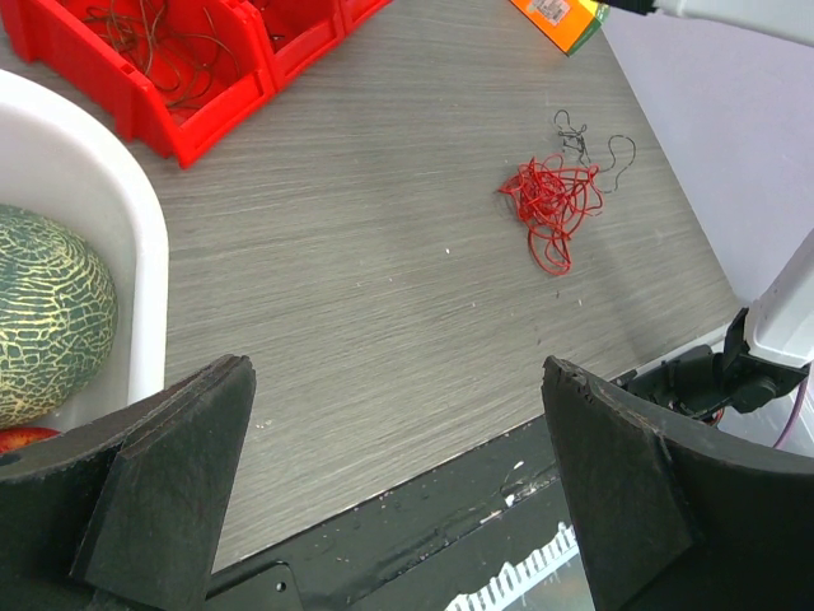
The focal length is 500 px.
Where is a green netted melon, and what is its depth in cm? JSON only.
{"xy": [57, 292], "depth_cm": 24.1}
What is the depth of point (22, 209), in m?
0.261
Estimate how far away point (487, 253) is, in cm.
54.3
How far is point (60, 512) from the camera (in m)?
0.066
